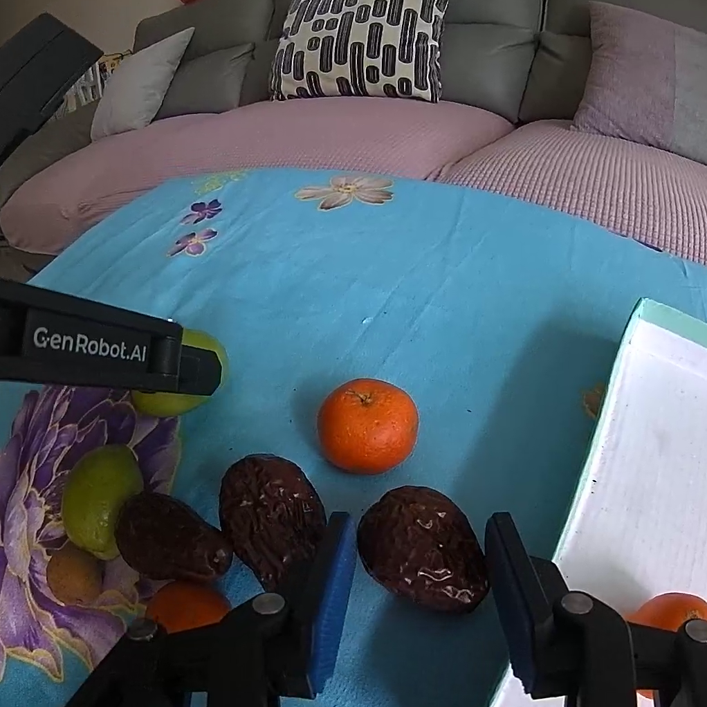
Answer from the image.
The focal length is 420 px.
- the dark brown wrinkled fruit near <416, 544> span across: 5 cm.
